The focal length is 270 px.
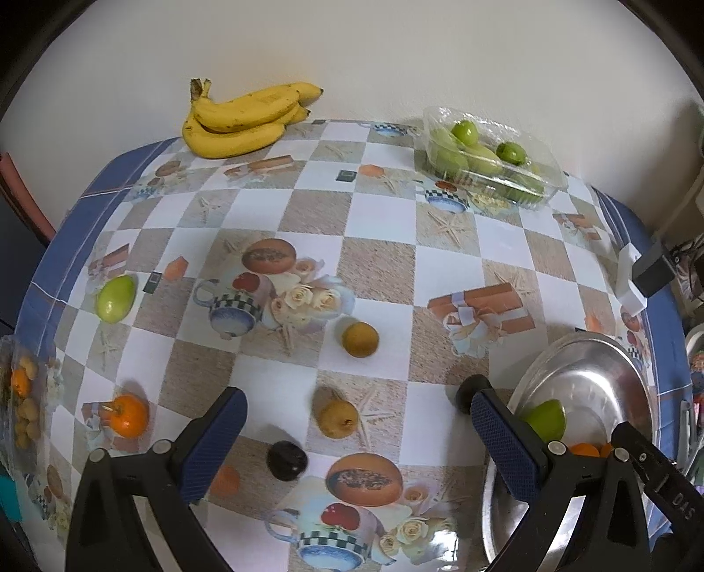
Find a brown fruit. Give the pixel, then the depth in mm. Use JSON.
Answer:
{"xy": [338, 418], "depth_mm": 159}

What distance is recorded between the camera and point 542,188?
23.9 cm

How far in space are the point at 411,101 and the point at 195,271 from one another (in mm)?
382

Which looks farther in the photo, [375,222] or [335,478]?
[375,222]

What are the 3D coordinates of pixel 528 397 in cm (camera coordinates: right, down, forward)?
(13.5, 6.9, 17.4)

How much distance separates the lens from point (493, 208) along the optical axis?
271 mm

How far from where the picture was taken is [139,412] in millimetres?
153

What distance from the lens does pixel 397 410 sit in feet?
0.597

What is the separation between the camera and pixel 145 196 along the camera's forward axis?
285mm

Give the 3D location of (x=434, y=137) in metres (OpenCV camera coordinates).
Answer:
(0.092, -0.204, 0.262)

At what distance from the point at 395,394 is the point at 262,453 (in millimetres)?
106

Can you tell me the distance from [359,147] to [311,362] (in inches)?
11.29

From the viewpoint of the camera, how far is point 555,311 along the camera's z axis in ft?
0.710

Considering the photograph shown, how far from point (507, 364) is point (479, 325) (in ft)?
0.137

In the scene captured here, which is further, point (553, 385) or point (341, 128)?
point (341, 128)

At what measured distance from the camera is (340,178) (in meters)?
0.282

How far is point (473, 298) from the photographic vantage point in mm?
220

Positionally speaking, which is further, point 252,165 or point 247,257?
point 252,165
